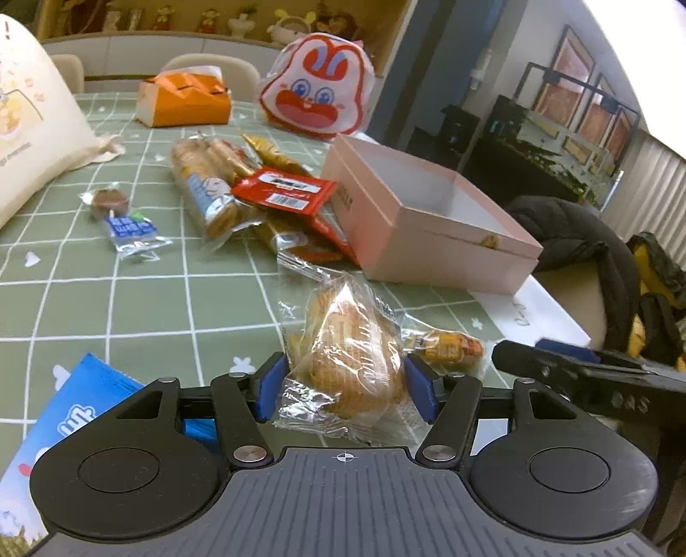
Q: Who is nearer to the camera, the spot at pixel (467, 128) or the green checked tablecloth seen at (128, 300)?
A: green checked tablecloth seen at (128, 300)
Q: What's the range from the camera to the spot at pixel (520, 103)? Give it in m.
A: 1.933
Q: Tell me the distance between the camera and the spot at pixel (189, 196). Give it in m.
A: 0.240
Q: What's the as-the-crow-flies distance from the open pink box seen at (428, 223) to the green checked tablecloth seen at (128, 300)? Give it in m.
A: 0.214
